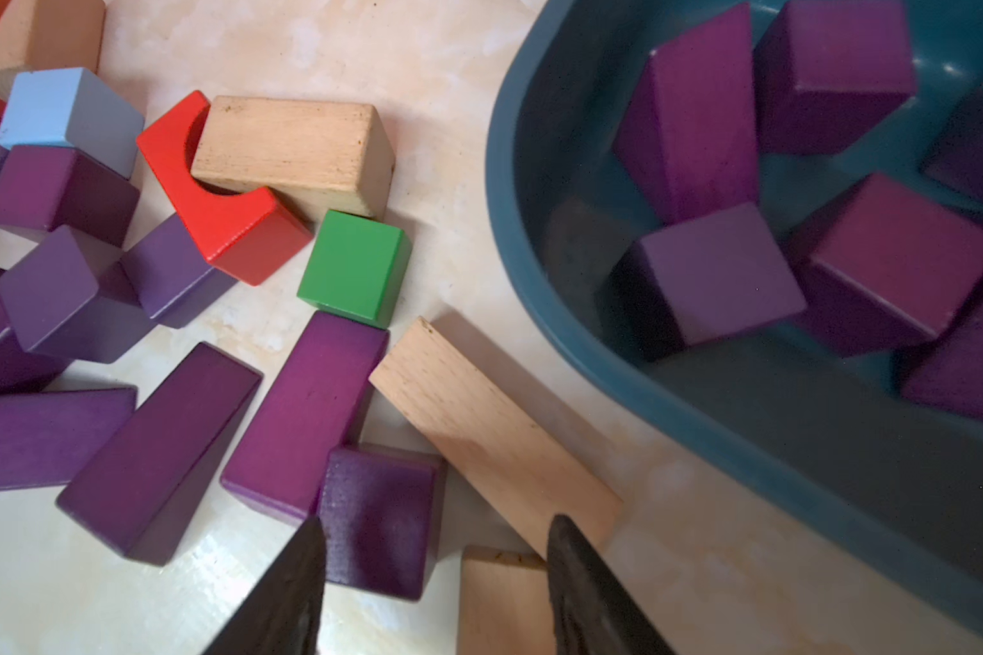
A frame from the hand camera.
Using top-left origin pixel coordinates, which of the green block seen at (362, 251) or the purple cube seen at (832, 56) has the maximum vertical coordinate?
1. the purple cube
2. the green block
2
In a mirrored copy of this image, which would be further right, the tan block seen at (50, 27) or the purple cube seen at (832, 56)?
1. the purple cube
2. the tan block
2
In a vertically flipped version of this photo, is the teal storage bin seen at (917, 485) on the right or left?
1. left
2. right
2
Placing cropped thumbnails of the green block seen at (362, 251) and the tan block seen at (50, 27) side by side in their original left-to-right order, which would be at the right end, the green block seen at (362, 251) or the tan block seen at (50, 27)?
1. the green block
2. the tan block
1
